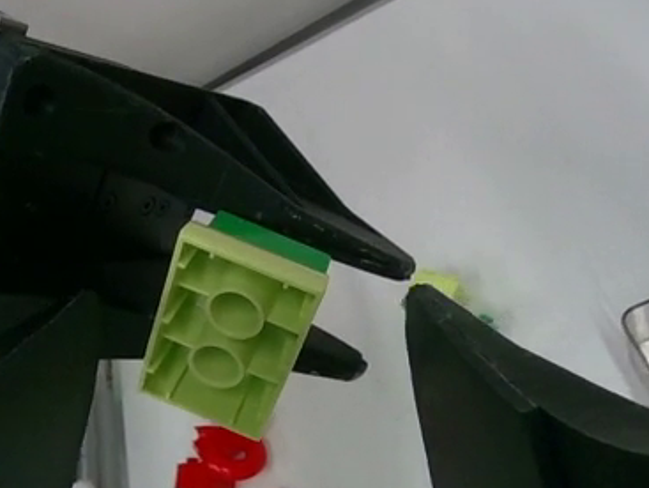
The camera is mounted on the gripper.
From the camera's viewpoint, the closer of the spot at pixel 239,188 and the spot at pixel 439,227 is the spot at pixel 239,188.
From the camera's viewpoint, the closer of the spot at pixel 335,409 and the spot at pixel 22,373 is the spot at pixel 22,373.
From the camera's viewpoint, the closer of the spot at pixel 368,34 and the spot at pixel 121,128 is the spot at pixel 121,128.
